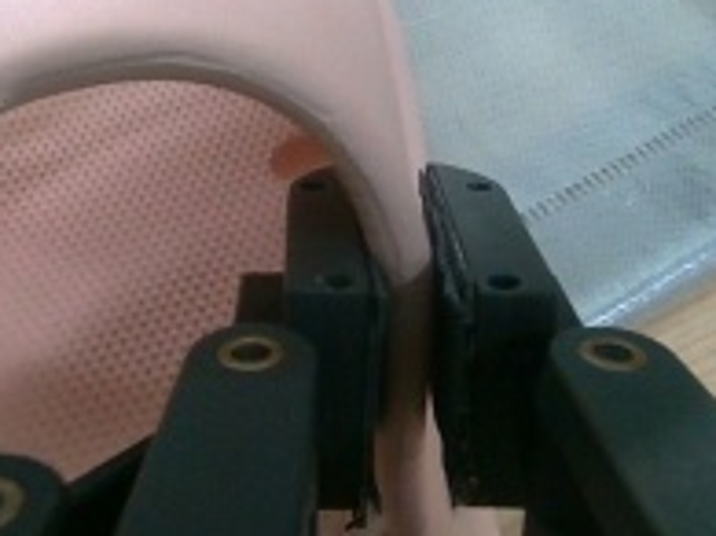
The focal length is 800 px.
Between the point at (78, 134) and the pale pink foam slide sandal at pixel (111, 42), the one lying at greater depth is the point at (78, 134).
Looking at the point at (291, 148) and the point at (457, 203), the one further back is the point at (291, 148).
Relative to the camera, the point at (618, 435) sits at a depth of 6.5 cm.
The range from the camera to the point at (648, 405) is 6.8 cm.
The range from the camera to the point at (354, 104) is 8.8 cm.
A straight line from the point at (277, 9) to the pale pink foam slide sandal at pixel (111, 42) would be 2.1 cm long.
